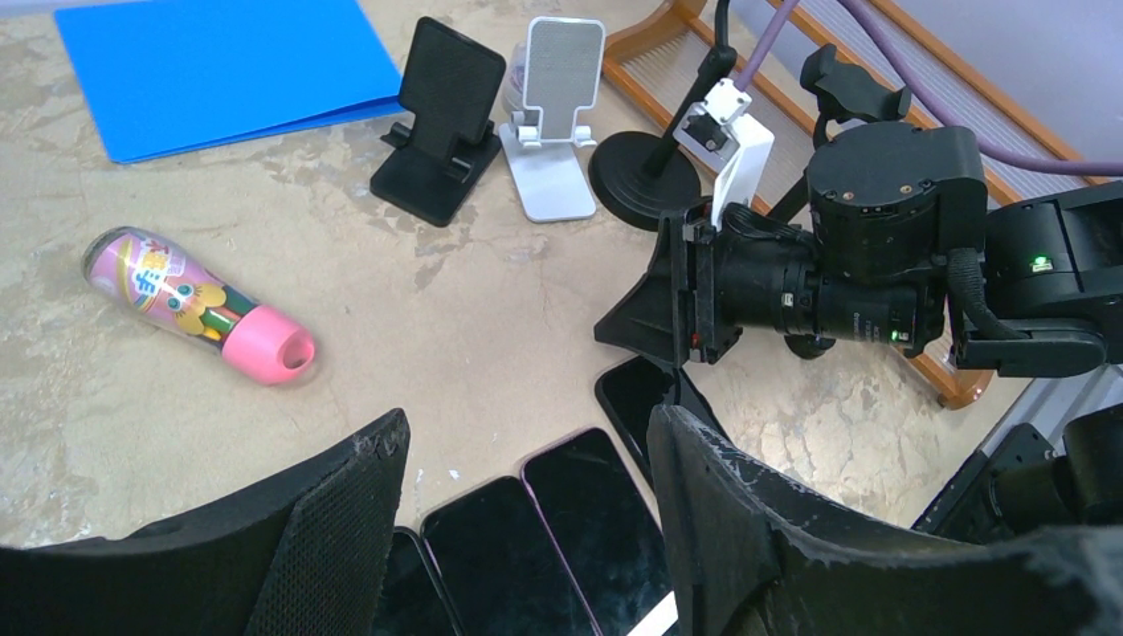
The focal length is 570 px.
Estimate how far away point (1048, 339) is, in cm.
24.9
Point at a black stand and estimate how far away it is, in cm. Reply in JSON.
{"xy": [446, 149], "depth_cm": 43.1}
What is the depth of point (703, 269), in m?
0.331
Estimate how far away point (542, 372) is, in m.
0.423
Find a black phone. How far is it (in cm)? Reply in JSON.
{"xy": [601, 526], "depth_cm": 37.5}
